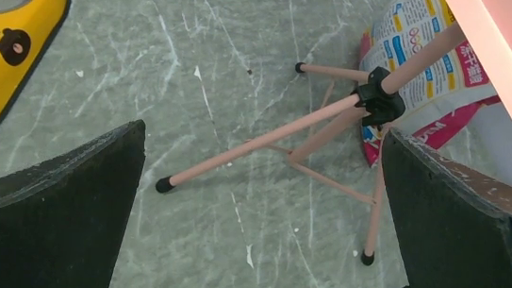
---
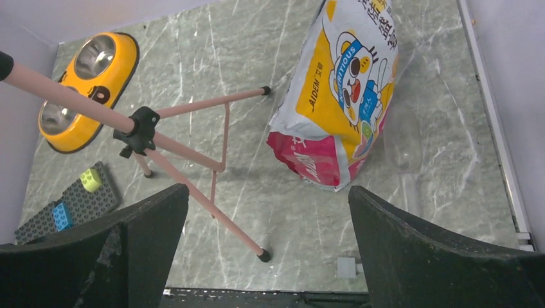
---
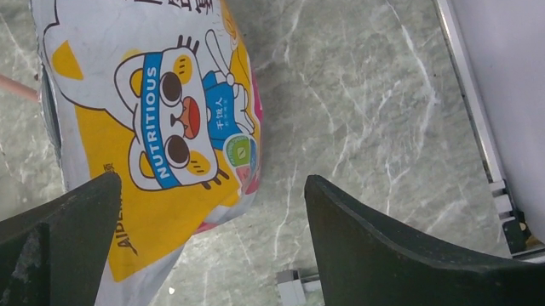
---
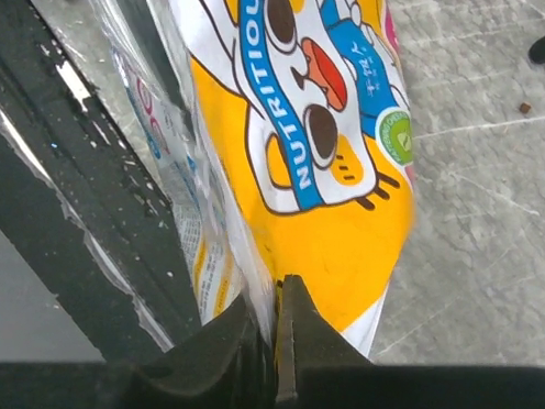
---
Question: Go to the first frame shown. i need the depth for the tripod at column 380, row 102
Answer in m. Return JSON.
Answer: {"value_m": 0.445}

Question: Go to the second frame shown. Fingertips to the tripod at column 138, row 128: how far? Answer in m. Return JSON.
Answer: {"value_m": 0.260}

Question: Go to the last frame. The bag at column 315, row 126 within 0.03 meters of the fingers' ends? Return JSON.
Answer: {"value": false}

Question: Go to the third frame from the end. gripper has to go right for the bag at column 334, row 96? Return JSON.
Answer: {"value": true}

